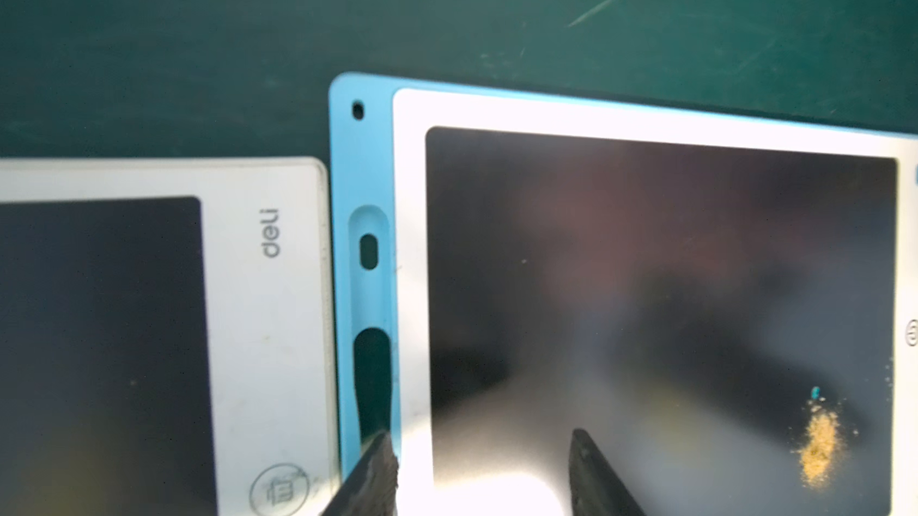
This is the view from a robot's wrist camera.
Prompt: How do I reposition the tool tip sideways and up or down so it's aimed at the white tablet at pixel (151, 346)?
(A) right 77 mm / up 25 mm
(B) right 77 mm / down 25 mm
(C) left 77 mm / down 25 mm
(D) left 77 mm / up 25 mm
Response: (D) left 77 mm / up 25 mm

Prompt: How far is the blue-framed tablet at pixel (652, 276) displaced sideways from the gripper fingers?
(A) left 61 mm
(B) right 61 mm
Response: (B) right 61 mm

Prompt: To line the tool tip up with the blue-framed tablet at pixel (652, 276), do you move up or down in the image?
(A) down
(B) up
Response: (B) up

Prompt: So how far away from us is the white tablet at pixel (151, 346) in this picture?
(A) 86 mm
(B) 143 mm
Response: (A) 86 mm

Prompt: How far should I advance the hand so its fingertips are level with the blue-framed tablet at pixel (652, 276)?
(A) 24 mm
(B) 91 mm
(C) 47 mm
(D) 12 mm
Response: (C) 47 mm

